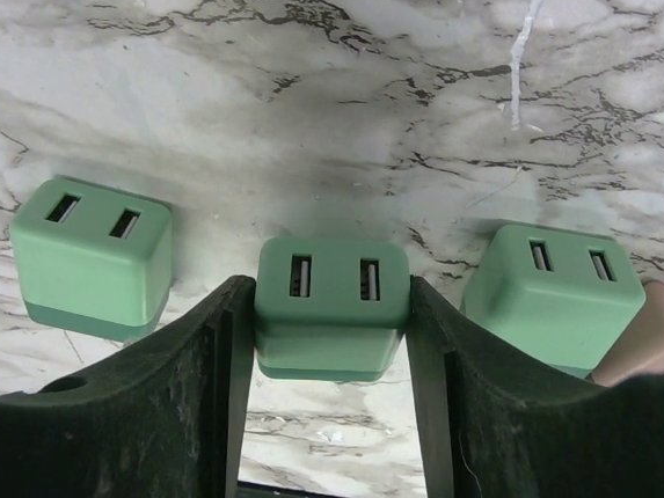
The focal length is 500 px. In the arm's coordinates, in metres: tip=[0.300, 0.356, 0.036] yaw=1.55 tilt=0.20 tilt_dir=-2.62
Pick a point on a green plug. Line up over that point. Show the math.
Green plug: pixel (332, 295)
Where the gripper would land: (330, 286)
Offset right in the image ≈ 0.002 m
Offset up in the image ≈ 0.011 m
Image right, in the arm's axes = (cos(yaw), sin(yaw)) = (cos(1.55), sin(1.55)) = (0.021, 1.000)
Image up, in the arm's axes = (-sin(yaw), cos(yaw)) = (-1.000, 0.021)
Move = offset right × image right + offset up × image up = 0.002 × (0.021, 1.000) + 0.011 × (-1.000, 0.021) = (-0.011, 0.002) m
New position = tip + move = (0.300, 0.356) + (-0.011, 0.002) = (0.289, 0.358) m
Distance to move = √((-0.011)² + 0.002²) = 0.011 m
Already lined up (within 0.02 m)? 0.011 < 0.02, so yes
